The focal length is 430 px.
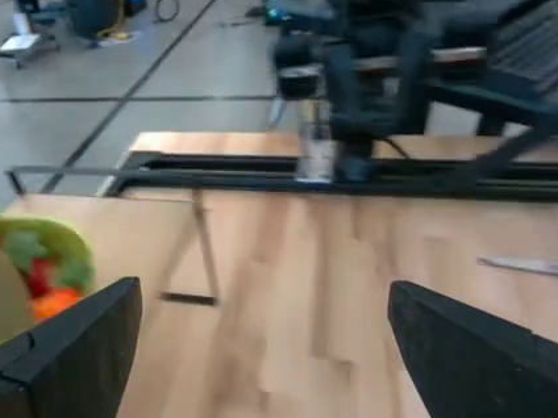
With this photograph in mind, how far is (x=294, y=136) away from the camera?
31.06 inches

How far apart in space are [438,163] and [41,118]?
2922mm

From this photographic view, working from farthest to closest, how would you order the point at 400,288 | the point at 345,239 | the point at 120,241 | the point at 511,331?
the point at 345,239, the point at 120,241, the point at 400,288, the point at 511,331

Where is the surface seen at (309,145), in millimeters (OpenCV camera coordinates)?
(49, -105, 720)

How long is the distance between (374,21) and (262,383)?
35.2 cm

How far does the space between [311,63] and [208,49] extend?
3711mm

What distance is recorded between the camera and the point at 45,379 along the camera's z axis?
0.191ft

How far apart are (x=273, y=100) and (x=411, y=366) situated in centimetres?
293.4

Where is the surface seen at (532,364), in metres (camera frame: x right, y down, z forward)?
(0.038, 0.023, 0.068)

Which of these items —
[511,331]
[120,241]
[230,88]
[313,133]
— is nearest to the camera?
[511,331]

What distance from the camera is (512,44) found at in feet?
2.417

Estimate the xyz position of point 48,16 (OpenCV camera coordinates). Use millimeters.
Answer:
(-2225, -1866, 3904)

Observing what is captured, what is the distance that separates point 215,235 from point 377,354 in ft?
0.861

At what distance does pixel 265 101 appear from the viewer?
292.6 cm

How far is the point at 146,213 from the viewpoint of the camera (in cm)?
39.1

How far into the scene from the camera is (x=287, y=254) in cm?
55.3

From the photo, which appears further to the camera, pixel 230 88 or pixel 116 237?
pixel 230 88

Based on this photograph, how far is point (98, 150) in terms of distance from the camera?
8.237 ft

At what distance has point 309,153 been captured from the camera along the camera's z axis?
0.702m

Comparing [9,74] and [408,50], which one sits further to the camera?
[9,74]

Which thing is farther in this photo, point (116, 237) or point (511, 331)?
point (116, 237)

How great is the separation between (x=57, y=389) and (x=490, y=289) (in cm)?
51.7

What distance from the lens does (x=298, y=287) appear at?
50.8cm
